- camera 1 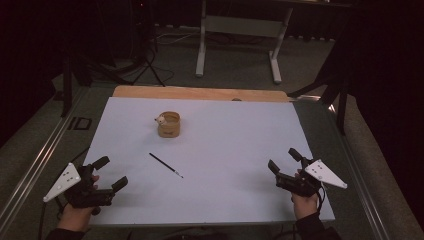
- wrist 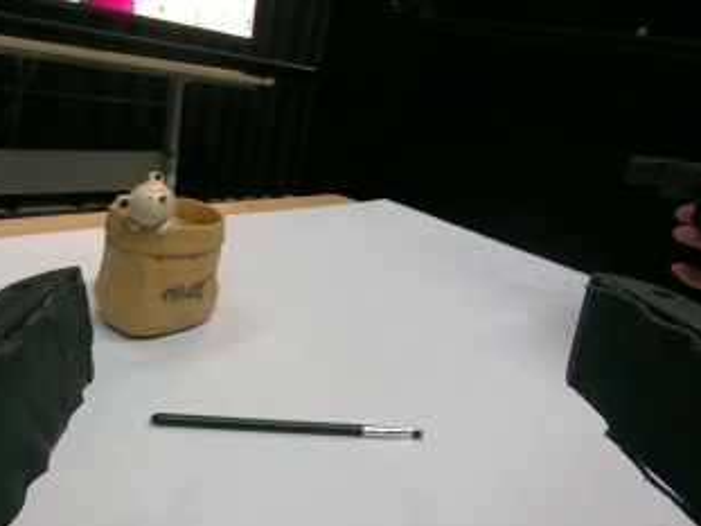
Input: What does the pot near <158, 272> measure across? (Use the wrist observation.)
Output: 7.4 cm
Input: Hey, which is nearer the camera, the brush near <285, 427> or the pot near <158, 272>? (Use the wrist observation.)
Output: the brush
